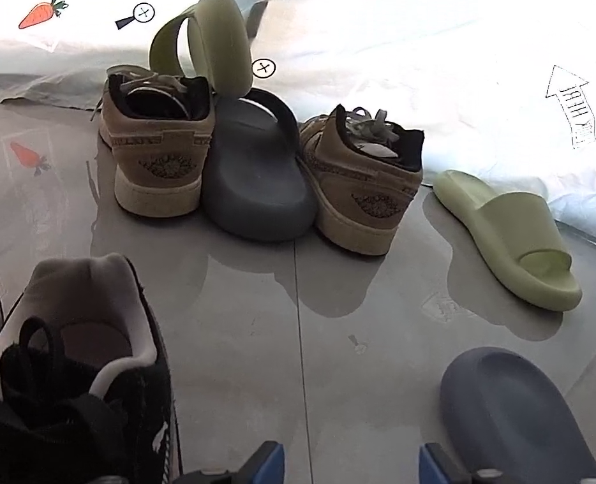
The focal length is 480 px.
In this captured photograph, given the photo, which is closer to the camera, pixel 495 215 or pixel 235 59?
pixel 235 59

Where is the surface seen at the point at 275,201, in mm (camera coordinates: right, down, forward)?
(-18, -34, 393)

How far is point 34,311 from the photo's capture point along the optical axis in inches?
7.25

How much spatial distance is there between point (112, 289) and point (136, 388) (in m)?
0.08

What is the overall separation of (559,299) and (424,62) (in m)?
0.34

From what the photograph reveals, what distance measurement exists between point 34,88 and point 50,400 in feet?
1.78

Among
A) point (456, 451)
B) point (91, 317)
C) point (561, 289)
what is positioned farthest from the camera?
point (561, 289)

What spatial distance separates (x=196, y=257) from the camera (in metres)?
0.35

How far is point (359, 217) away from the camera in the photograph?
1.316 feet

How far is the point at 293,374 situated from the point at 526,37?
0.52 meters

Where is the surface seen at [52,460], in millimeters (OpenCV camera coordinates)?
(-72, 57, 112)

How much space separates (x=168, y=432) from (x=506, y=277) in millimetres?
385

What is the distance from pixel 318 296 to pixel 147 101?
0.702ft

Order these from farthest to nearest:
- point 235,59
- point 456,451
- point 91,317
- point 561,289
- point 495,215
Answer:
point 495,215 → point 561,289 → point 235,59 → point 456,451 → point 91,317

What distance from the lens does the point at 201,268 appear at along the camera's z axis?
1.131 ft

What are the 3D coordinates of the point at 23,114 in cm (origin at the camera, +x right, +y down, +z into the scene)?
(-33.3, -16.9, 49.6)

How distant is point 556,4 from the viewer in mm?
495

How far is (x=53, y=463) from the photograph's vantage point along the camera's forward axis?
4.40 inches

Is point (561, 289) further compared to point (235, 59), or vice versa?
point (561, 289)

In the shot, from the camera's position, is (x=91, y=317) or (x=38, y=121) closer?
(x=91, y=317)

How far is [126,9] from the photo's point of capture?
1.748 feet

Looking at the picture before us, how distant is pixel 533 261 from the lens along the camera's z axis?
17.55 inches

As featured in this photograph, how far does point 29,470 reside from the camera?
0.357ft
